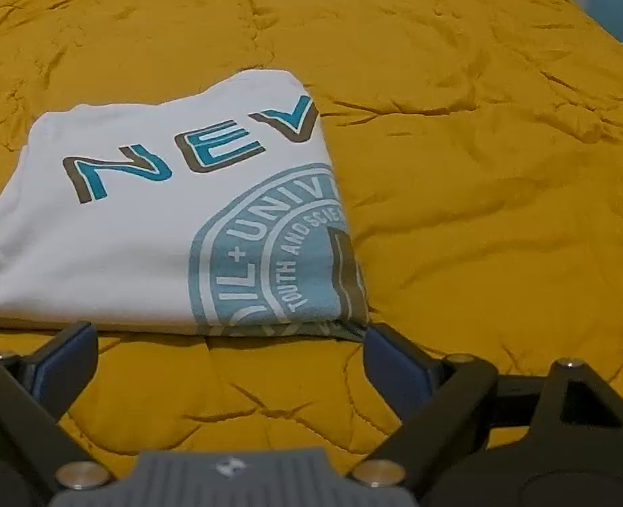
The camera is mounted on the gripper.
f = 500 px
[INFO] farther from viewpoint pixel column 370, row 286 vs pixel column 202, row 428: Pixel column 370, row 286
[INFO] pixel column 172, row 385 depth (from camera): 21.9 centimetres
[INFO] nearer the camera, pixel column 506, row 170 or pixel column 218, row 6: Pixel column 506, row 170
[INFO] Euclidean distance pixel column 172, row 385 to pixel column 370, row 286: 11.5 centimetres
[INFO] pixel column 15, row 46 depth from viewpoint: 69.7 centimetres
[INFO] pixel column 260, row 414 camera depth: 21.2 centimetres
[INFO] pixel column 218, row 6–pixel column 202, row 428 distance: 79.4 centimetres
